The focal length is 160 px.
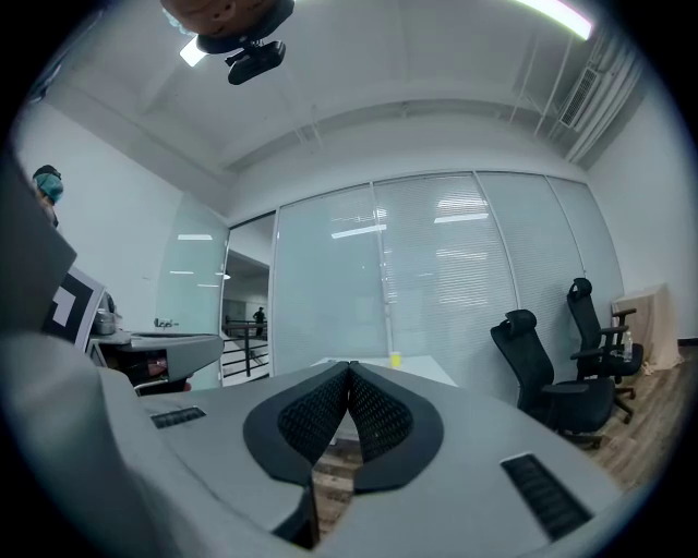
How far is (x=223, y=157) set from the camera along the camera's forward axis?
1.815 m

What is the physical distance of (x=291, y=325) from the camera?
1410mm

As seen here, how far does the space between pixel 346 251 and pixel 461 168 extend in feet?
4.779

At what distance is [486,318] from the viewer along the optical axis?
3.363 feet

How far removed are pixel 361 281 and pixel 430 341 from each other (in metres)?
0.705

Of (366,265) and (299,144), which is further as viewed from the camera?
(299,144)

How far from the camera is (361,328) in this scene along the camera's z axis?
1.250 metres

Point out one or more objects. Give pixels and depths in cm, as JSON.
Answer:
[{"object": "yellow cup", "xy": [394, 359], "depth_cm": 90.8}]

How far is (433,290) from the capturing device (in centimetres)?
117.8

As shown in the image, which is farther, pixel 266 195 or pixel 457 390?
pixel 266 195

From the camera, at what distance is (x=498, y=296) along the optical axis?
40.56 inches

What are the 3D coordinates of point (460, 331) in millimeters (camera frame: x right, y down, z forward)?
(825, 412, 1059)

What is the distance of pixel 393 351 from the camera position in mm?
1151

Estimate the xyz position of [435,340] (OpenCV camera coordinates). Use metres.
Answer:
(0.634, 0.474, 1.094)

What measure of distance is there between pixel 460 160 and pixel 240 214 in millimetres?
2797

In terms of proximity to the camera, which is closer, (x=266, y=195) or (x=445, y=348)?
(x=445, y=348)

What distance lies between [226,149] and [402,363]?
3350mm

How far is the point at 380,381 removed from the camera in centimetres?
8.3
